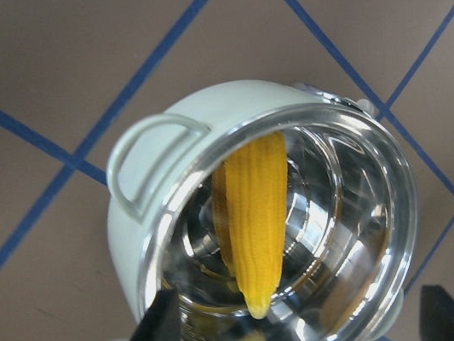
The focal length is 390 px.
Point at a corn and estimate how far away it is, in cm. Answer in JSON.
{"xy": [256, 168], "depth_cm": 30.4}
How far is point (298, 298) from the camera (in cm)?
38.5
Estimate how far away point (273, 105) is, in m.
0.245
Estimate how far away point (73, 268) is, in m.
0.352
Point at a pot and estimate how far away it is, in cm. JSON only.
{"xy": [353, 209], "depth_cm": 37.8}
